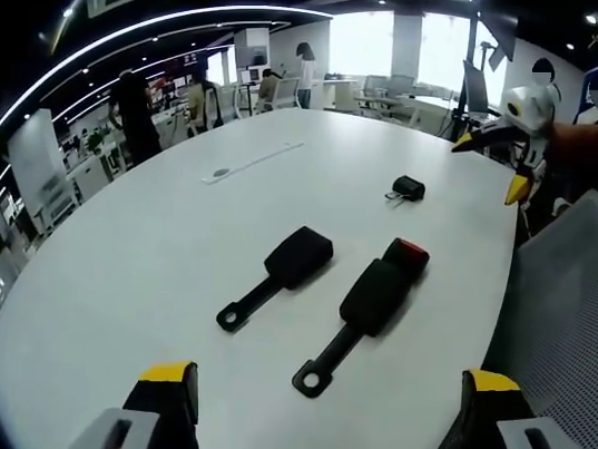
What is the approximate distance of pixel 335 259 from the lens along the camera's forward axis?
30.3 centimetres

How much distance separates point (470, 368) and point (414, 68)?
15.468ft

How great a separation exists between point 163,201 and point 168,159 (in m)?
0.316

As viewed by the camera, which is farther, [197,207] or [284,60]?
[284,60]

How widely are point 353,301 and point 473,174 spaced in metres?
0.527

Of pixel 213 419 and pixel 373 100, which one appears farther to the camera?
pixel 373 100

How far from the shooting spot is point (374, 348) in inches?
8.06

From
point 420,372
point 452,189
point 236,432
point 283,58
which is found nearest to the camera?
point 236,432

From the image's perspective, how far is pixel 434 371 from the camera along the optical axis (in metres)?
0.172

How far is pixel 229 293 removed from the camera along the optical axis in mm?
276

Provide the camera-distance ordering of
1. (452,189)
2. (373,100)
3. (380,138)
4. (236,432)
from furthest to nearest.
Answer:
1. (373,100)
2. (380,138)
3. (452,189)
4. (236,432)

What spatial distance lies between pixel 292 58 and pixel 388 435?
15.880 ft

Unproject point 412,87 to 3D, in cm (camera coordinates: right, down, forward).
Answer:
(183.0, -245.8, 326.8)

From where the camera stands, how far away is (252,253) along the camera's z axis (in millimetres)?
326

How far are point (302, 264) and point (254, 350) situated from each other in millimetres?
110

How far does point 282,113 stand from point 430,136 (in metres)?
0.643

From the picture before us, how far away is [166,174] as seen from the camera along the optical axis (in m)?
0.612

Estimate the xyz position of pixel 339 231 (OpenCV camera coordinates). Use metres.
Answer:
(0.059, 0.010, 0.345)

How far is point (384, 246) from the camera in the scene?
31.3 centimetres

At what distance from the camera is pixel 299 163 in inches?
21.22

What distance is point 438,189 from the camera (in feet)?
1.388

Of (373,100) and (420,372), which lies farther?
(373,100)

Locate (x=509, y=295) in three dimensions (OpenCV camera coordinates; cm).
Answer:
(30.4, 9.4, 23.1)
